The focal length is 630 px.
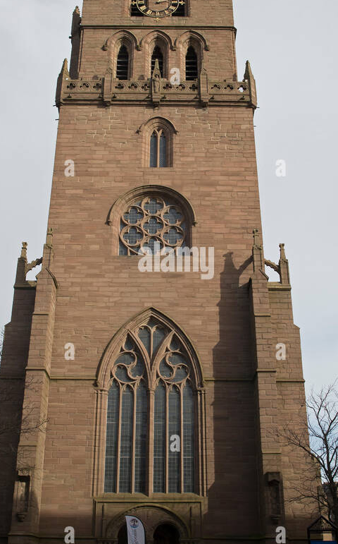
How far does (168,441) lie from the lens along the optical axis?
2523 cm

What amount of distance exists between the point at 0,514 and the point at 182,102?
2166 cm

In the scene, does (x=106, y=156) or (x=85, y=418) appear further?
(x=106, y=156)

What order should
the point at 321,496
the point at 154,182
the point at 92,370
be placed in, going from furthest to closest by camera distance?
the point at 154,182, the point at 92,370, the point at 321,496

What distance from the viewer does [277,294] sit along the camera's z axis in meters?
28.6

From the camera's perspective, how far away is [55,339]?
88.5ft

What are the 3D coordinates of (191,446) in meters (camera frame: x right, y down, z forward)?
(0.90, 7.06, 25.26)

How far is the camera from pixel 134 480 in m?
24.6

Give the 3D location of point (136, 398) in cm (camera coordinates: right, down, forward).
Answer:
(-134, 527, 2608)

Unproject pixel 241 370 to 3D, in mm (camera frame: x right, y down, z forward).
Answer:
(3064, 4151, 26261)

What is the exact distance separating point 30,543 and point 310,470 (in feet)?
36.1

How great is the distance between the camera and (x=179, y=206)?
30687 millimetres

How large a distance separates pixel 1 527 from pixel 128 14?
94.5ft

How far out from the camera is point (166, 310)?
27.5m

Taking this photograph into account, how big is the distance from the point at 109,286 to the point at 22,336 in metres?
4.36

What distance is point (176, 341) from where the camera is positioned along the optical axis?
1066 inches

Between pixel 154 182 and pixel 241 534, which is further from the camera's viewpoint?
pixel 154 182

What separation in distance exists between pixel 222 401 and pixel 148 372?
3.31 metres

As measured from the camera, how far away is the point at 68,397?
84.1 feet

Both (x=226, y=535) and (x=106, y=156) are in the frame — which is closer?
(x=226, y=535)

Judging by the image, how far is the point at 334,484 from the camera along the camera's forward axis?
21770 millimetres

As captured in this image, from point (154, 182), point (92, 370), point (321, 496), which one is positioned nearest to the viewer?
point (321, 496)

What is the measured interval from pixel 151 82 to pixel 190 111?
8.70 ft
